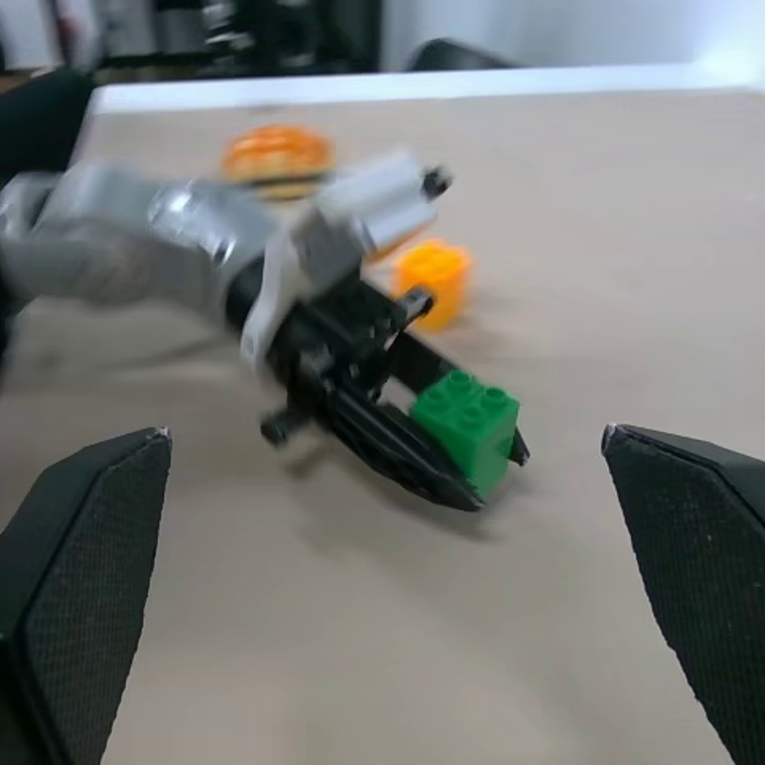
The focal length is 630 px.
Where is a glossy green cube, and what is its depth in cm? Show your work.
Position in the image: (469, 415)
Endpoints: (439, 381), (508, 458)
Size in pixels = √((508 − 439)² + (458 − 381)²) = 103 px
True size ≈ 4.3 cm
Depth = focal length × true size ÷ size in pixels = 630 × 4.3 ÷ 103 = 26.3 cm
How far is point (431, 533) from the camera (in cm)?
25.6
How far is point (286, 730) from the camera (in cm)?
19.8
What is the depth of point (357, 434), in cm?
25.8
